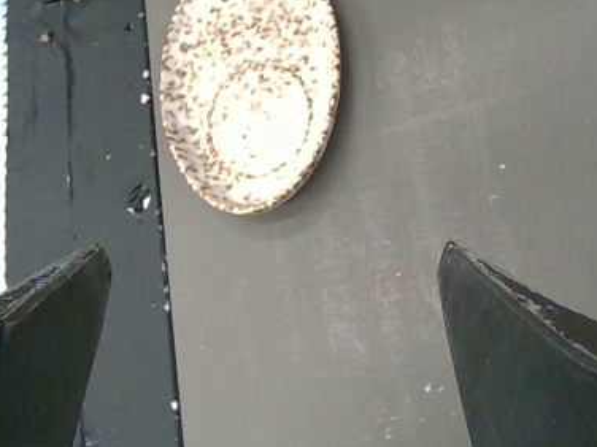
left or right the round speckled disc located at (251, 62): left
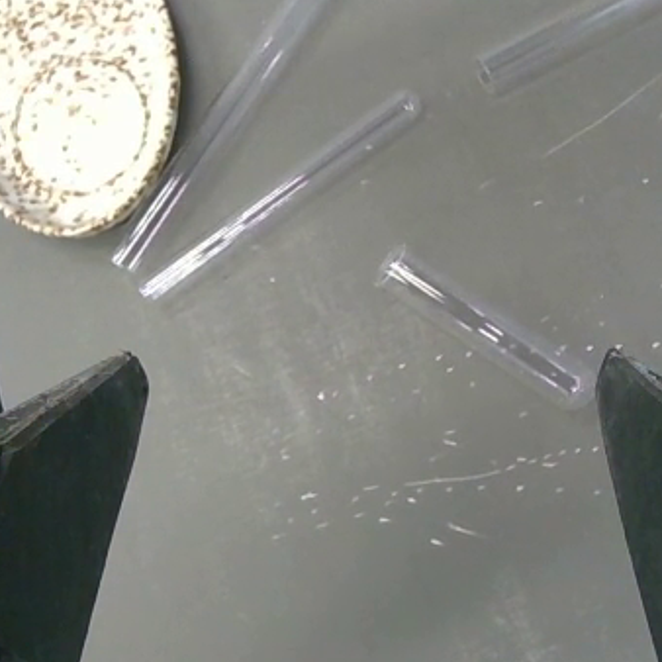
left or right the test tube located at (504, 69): right
